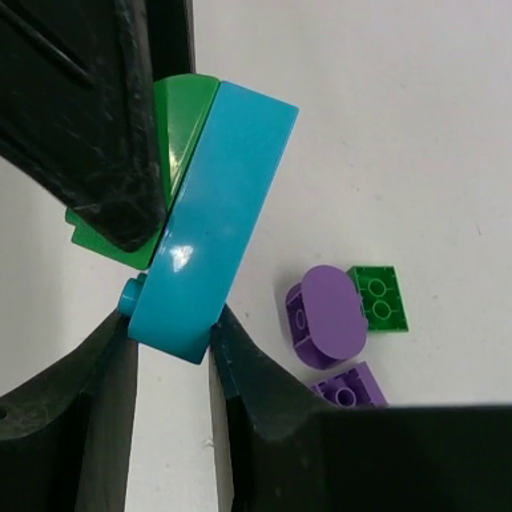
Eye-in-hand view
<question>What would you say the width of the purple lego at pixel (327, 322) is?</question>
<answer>Roughly 4.8 centimeters.</answer>
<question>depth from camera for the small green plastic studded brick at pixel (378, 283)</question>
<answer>Roughly 36.2 centimeters.</answer>
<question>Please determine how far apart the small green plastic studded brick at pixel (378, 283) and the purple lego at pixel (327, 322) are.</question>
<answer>Roughly 5.8 centimeters.</answer>
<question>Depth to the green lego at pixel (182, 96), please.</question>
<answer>Roughly 12.1 centimeters.</answer>
